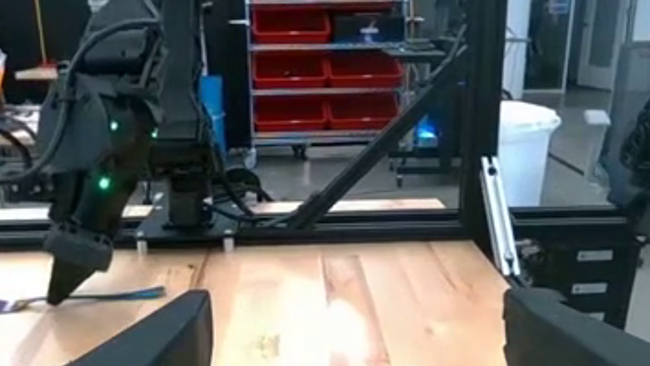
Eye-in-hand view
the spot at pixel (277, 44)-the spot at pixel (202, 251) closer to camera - the spot at pixel (202, 251)
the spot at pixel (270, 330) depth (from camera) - 2 feet
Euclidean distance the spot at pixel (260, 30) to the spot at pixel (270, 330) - 15 feet
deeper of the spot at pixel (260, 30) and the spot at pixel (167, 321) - the spot at pixel (260, 30)
